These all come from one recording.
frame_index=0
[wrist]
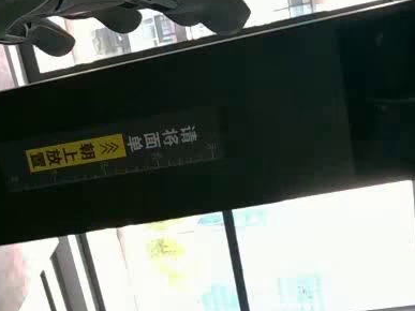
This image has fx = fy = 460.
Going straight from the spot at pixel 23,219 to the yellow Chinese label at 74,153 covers 0.075m.
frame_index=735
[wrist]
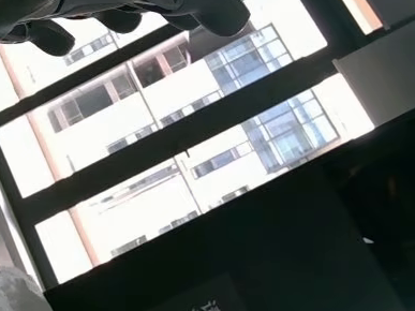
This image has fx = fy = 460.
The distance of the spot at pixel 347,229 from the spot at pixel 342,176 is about 0.037m.
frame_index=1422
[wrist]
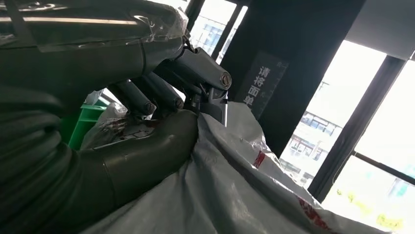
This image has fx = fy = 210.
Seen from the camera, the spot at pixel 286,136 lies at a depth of 0.292m.
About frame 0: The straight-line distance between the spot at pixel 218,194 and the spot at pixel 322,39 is 0.140m.
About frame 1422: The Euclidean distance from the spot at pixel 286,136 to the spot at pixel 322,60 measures 0.112m.
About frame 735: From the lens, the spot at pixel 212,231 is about 0.350m away.
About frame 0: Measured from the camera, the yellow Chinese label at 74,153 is 0.367m away.
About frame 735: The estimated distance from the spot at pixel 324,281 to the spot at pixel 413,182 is 0.093m.
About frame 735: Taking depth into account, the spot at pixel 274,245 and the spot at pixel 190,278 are 0.064m apart.
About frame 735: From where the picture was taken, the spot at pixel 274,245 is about 0.346m away.
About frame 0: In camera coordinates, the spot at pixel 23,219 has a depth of 0.376m.
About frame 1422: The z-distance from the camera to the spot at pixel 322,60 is 0.277m.
